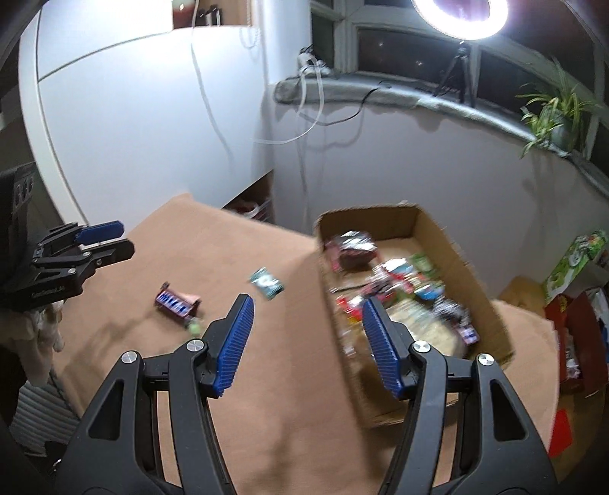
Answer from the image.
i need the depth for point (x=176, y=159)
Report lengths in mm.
467 millimeters
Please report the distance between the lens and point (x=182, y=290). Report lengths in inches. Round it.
12 inches
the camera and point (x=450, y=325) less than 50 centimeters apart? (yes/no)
yes
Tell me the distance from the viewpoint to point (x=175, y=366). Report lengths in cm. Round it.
6 centimeters
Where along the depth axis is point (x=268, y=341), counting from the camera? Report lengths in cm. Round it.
25 centimeters
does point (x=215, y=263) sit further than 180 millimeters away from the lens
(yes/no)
yes
